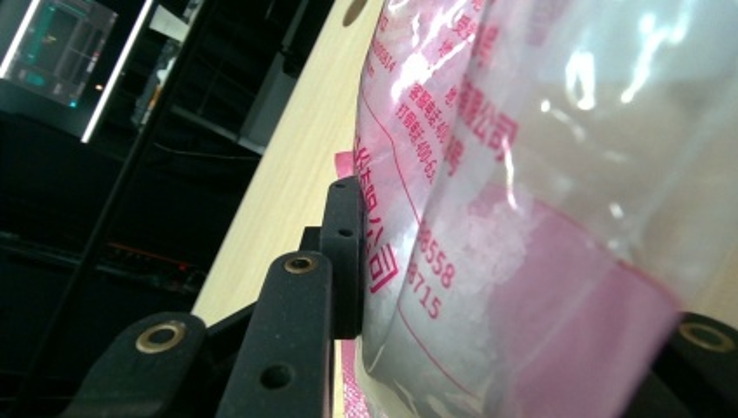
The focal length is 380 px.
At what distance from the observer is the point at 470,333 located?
0.07 metres

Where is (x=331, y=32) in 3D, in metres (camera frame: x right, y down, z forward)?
(-0.048, -0.225, 0.480)

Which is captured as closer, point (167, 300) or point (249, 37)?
point (167, 300)

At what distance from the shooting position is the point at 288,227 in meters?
0.37

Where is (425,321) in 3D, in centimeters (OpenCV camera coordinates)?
(1.0, 2.1, 7.0)

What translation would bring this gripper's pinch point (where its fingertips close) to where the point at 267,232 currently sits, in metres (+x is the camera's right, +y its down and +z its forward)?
(-0.119, 0.023, 0.294)

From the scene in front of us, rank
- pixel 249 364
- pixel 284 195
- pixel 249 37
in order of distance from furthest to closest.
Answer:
pixel 249 37 > pixel 284 195 > pixel 249 364

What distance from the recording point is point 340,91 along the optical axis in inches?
15.33

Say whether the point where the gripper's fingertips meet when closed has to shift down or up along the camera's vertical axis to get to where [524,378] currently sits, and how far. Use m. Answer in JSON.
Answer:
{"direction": "down", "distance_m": 0.027}

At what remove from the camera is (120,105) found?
1.48 metres

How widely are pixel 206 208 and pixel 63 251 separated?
1.777 ft

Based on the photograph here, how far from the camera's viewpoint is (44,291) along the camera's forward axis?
1333 millimetres

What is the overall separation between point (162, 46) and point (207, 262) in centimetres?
93.7

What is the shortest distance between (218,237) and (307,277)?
1.78 m

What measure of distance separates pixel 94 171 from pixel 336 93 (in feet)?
4.88

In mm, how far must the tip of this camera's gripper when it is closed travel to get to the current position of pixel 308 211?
247

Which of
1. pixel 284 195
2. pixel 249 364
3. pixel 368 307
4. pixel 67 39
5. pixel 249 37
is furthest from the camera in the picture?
pixel 249 37

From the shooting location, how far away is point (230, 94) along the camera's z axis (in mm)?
1680

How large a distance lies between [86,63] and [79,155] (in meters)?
0.35

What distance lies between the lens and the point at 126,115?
4.910 feet

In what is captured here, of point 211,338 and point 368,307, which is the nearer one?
point 211,338

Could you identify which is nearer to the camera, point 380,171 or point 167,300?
point 380,171

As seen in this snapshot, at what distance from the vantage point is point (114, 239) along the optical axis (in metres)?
1.50

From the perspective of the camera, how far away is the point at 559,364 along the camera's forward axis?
2.45 inches

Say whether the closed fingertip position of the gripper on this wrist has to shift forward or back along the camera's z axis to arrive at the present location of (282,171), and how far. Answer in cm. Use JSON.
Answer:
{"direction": "forward", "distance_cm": 32.5}

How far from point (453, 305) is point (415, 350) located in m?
0.01

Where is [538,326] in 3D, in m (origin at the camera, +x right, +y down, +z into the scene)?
(0.029, 0.020, 0.063)
